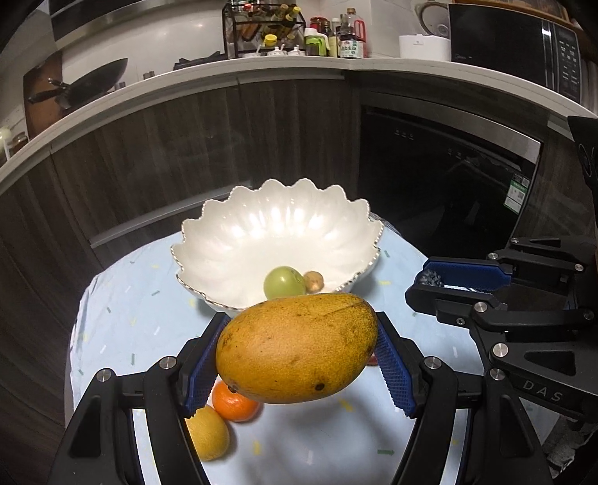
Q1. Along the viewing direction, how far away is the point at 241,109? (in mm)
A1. 596 mm

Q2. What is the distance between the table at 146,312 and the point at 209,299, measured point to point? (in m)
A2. 0.138 m

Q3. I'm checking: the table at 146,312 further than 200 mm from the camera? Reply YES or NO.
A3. YES

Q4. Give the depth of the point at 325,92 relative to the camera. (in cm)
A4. 67.0 cm

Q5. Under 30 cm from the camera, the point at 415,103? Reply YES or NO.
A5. NO

